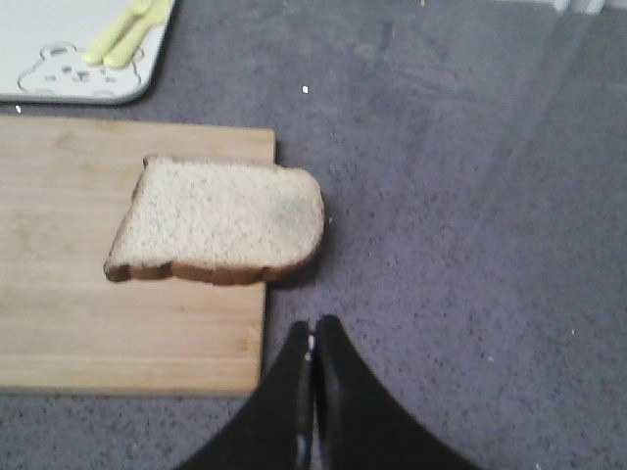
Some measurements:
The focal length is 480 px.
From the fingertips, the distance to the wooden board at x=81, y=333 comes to 22.9 centimetres.
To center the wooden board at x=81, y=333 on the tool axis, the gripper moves 14.2 centimetres left and 9.4 centimetres down.
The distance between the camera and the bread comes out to 33.4 centimetres.
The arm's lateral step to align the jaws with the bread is 6.5 centimetres left.
